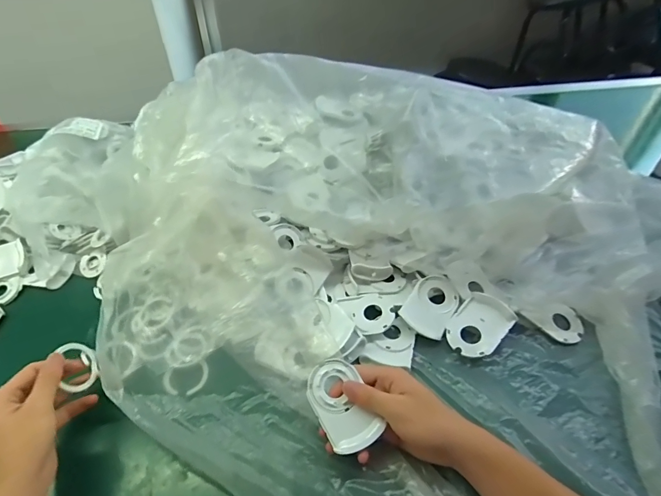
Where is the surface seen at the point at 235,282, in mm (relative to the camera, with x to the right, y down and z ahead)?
(-120, 43, 463)

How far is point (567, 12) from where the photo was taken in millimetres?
1516

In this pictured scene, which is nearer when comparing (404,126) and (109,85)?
(404,126)

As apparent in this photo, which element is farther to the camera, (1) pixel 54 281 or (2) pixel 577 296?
(1) pixel 54 281

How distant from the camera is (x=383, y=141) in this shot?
556 mm

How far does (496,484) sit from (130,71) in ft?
4.56

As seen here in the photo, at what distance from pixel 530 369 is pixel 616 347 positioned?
0.09m

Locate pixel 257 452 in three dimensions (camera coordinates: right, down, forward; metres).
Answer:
(-0.073, 0.202, 0.368)

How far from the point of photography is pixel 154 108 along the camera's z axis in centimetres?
58.6

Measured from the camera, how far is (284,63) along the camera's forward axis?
2.397 feet

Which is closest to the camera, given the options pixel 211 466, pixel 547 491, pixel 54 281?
pixel 547 491

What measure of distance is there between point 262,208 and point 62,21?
3.333 feet

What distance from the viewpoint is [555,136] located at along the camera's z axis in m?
0.54

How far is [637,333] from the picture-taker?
1.477ft

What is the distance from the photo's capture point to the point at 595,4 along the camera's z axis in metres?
1.58

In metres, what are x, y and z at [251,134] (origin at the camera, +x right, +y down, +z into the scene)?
(-0.130, -0.184, 0.602)

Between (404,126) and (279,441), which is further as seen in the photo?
(404,126)

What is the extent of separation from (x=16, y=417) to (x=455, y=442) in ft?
1.28

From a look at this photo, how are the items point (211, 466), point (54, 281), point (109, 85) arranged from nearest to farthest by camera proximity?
point (211, 466)
point (54, 281)
point (109, 85)

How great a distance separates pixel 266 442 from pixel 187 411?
0.09 meters

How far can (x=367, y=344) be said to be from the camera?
0.47 meters

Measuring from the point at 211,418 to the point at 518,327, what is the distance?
0.38 m

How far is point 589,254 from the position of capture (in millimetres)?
510
